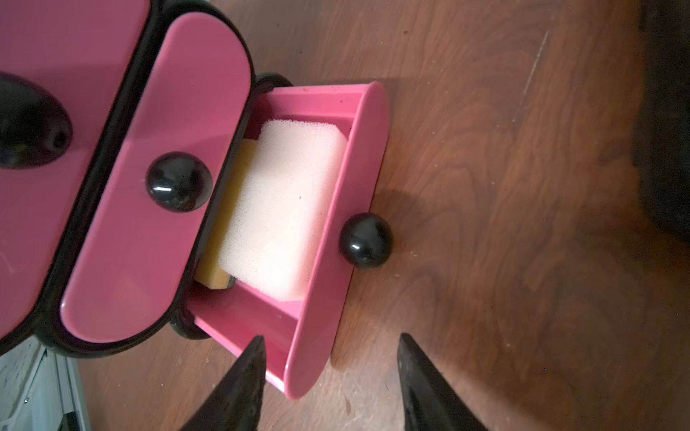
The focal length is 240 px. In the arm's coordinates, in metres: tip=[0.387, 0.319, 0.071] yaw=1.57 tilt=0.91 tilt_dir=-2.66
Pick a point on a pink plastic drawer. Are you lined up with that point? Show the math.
Pink plastic drawer: pixel (235, 313)
Where the gripper would land, going straight down: (385, 331)
Error right in the image: about -0.101 m
Error up in the image: about 0.008 m
Image right, in the arm's axes = (cos(yaw), sin(yaw)) = (cos(1.57), sin(1.57)) = (0.001, 1.000)
Image up, in the arm's axes = (-sin(yaw), cos(yaw)) = (-1.000, 0.001)
Move = error right * image right + error up * image up = -0.101 * (0.001, 1.000) + 0.008 * (-1.000, 0.001) = (-0.008, -0.101) m
New position = tip + move = (0.387, 0.319) + (-0.008, -0.101) = (0.379, 0.218) m
Distance to move = sqrt((-0.008)^2 + (-0.101)^2) = 0.101 m
Lined up (within 0.02 m)? 0.101 >= 0.02, so no
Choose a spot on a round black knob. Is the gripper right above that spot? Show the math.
Round black knob: pixel (365, 234)
Where the gripper would land, going straight down: (385, 331)
Error right in the image: about 0.003 m
Error up in the image: about 0.048 m
Image right, in the arm's axes = (cos(yaw), sin(yaw)) = (cos(1.57), sin(1.57)) = (0.001, 1.000)
Image up, in the arm's axes = (-sin(yaw), cos(yaw)) = (-1.000, 0.001)
Move = error right * image right + error up * image up = 0.003 * (0.001, 1.000) + 0.048 * (-1.000, 0.001) = (-0.048, 0.003) m
New position = tip + move = (0.387, 0.319) + (-0.048, 0.003) = (0.339, 0.322) m
Distance to move = sqrt((-0.048)^2 + 0.003^2) = 0.048 m
Lined up (within 0.02 m)? 0.048 >= 0.02, so no
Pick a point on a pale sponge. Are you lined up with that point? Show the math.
Pale sponge: pixel (288, 166)
Where the gripper would land, going straight down: (385, 331)
Error right in the image: about -0.047 m
Error up in the image: about 0.095 m
Image right, in the arm's axes = (cos(yaw), sin(yaw)) = (cos(1.57), sin(1.57)) = (0.001, 1.000)
Image up, in the arm's axes = (-sin(yaw), cos(yaw)) = (-1.000, 0.001)
Move = error right * image right + error up * image up = -0.047 * (0.001, 1.000) + 0.095 * (-1.000, 0.001) = (-0.095, -0.047) m
New position = tip + move = (0.387, 0.319) + (-0.095, -0.047) = (0.292, 0.272) m
Distance to move = sqrt((-0.095)^2 + (-0.047)^2) = 0.106 m
Lined up (within 0.02 m)? 0.106 >= 0.02, so no
